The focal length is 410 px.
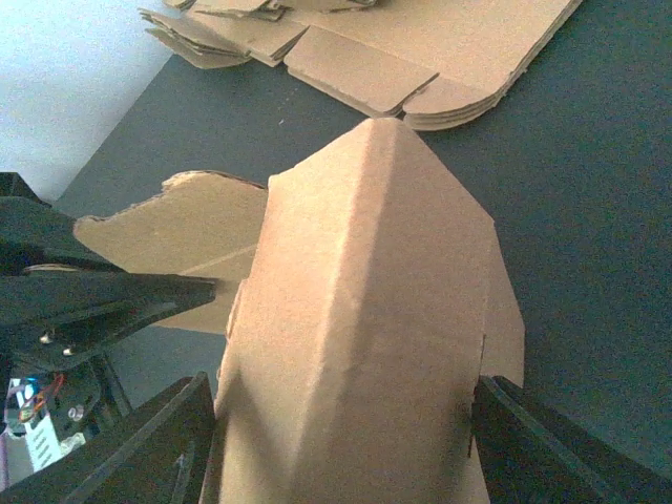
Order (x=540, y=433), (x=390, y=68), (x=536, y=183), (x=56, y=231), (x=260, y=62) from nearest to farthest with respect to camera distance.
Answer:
1. (x=540, y=433)
2. (x=56, y=231)
3. (x=536, y=183)
4. (x=390, y=68)
5. (x=260, y=62)

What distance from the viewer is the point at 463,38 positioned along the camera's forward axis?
35.2 cm

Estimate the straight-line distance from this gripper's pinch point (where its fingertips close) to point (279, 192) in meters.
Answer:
0.06

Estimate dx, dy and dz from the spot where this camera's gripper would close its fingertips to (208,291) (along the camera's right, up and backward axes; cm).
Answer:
(-5.5, 1.7, -8.0)

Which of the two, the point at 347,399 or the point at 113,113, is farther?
the point at 113,113

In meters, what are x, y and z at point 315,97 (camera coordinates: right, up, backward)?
(-0.017, 0.162, -0.425)

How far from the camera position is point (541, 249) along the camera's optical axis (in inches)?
10.89

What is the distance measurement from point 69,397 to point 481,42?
1.708 feet

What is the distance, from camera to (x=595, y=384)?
238 mm

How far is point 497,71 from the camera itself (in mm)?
322

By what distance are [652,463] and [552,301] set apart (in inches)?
3.82

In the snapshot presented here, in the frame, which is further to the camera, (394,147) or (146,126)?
(146,126)

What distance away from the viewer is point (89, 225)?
0.429 ft

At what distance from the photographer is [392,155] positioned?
89 millimetres

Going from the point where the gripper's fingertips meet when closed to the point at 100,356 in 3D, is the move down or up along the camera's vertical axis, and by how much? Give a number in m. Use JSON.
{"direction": "down", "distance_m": 0.077}

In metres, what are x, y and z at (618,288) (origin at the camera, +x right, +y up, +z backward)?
(0.176, -0.021, -0.249)

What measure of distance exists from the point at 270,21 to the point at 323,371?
1.673 feet

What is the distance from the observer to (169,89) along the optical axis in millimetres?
563

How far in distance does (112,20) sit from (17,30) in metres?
0.12

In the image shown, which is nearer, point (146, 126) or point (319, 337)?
point (319, 337)

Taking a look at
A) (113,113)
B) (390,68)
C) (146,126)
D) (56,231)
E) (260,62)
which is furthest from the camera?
(113,113)

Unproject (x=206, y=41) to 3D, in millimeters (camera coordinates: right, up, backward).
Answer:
(-145, 245, -472)

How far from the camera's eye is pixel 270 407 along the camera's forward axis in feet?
0.27

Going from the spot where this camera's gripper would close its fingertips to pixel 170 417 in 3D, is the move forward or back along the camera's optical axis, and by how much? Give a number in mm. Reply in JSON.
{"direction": "back", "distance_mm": 23}

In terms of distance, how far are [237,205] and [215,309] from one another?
0.09 metres

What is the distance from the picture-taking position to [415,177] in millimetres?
95
